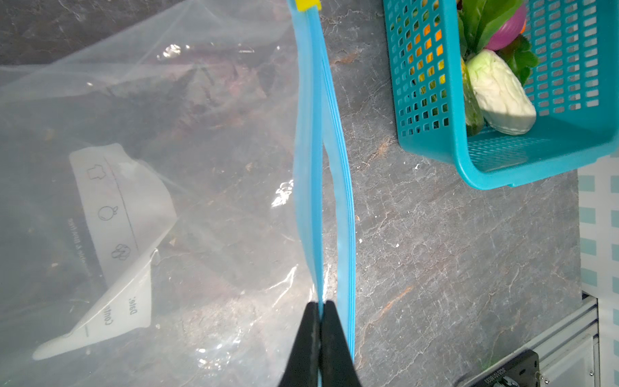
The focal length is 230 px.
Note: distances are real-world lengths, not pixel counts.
pixel [116, 207] to pixel [442, 204] straight line: 35 centimeters.
pixel [71, 117] to pixel [218, 195] straight line: 12 centimeters.
pixel [432, 368] to pixel [178, 321] straight line: 32 centimeters.
pixel [218, 195] distance to camera: 21 centimeters.
